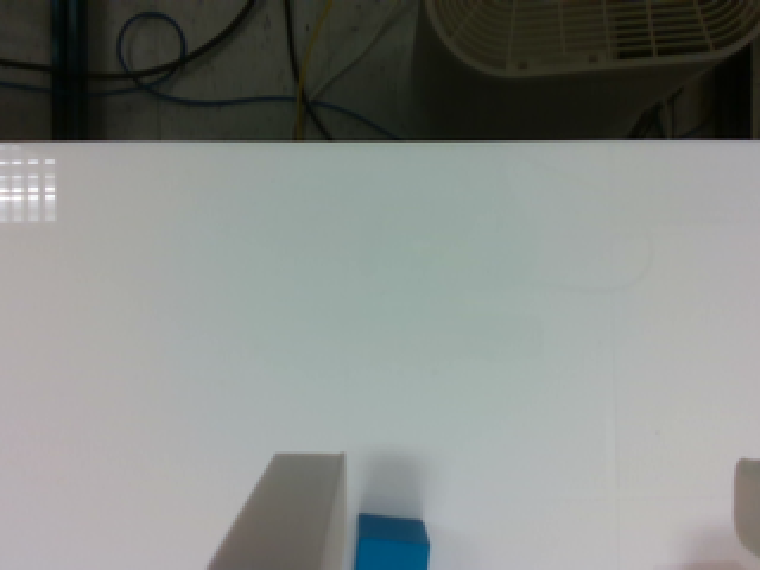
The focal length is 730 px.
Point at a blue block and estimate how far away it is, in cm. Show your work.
Pixel: (393, 542)
Edge pixels: (359, 542), (428, 542)
Size in pixels = 428 − 359 = 69 px
True size ≈ 2.8 cm
Distance = focal length × true size ÷ size in pixels = 730 × 2.8 ÷ 69 = 29.6 cm
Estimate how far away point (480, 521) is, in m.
0.319
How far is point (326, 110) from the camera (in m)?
1.264
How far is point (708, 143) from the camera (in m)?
0.317
